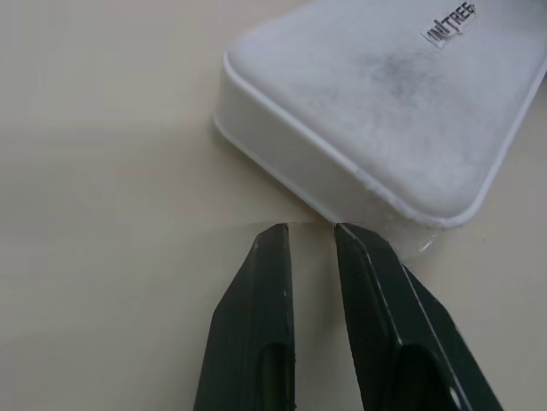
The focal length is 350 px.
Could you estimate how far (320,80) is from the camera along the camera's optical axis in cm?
9.6

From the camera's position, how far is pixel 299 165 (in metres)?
0.099

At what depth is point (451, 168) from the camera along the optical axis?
0.300ft

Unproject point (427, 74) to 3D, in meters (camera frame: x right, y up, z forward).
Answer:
(0.049, 0.042, 0.110)

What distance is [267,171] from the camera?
0.109 metres

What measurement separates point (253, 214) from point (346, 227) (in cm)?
2.9

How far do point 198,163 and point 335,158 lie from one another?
0.045m

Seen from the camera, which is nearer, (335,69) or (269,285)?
(269,285)

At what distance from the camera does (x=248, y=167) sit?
11.4 cm

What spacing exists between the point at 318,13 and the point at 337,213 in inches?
2.61

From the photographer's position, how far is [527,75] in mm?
131

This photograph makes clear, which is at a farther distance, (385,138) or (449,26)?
(449,26)

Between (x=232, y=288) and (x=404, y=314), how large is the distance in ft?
0.107

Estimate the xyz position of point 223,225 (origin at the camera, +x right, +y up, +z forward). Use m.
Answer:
(-0.014, -0.006, 0.103)

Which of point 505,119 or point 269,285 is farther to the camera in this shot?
point 505,119

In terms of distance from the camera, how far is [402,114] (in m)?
0.097

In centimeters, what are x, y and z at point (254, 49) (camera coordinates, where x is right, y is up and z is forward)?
(-0.5, 4.3, 9.7)

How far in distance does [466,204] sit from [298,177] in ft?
0.147

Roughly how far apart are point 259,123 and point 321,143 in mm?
20

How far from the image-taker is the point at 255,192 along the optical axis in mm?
111

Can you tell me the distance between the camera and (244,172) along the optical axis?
0.113m
